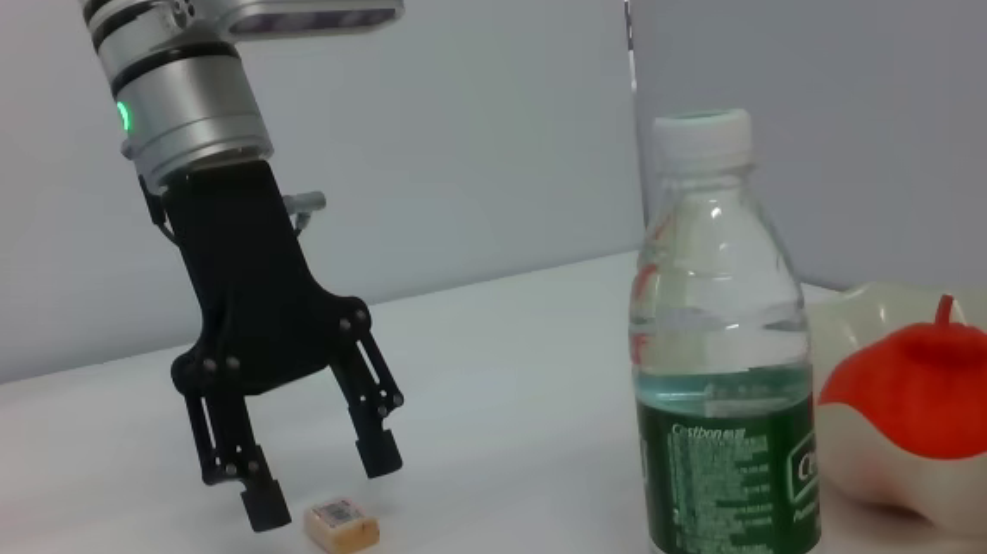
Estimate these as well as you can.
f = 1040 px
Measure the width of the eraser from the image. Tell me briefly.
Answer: My estimate is 28 millimeters.
